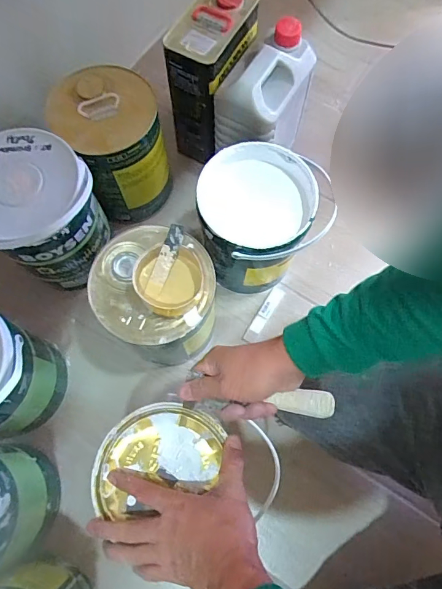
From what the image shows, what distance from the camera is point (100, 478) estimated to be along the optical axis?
1.502 feet

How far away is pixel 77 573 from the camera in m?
0.582

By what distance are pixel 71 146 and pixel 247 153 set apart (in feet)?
0.836

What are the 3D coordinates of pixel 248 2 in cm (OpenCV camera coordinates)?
(4.2, -44.7, 62.7)

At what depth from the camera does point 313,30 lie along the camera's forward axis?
854 millimetres

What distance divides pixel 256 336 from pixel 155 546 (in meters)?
0.366

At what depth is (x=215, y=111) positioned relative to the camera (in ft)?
2.165

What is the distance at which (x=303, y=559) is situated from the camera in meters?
0.612

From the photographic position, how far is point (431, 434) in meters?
0.432

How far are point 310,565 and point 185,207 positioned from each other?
63.2cm

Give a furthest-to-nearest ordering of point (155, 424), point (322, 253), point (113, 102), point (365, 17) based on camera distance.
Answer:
point (365, 17) → point (322, 253) → point (113, 102) → point (155, 424)

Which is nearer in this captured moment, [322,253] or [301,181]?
[301,181]

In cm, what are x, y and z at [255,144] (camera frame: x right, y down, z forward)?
(5.1, -21.9, 59.8)

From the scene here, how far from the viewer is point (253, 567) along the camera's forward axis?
35.5 centimetres

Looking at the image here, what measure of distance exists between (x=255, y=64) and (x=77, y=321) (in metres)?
0.504

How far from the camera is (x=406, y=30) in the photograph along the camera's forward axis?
93.0 cm

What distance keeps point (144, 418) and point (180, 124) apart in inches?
20.36

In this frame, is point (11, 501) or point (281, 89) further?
point (281, 89)

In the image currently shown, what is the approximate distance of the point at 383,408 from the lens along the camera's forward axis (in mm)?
472

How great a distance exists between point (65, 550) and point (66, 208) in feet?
1.634

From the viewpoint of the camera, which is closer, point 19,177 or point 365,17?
point 19,177

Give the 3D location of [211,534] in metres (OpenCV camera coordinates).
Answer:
(-0.009, 0.229, 0.390)

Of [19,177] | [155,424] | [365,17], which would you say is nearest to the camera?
[155,424]
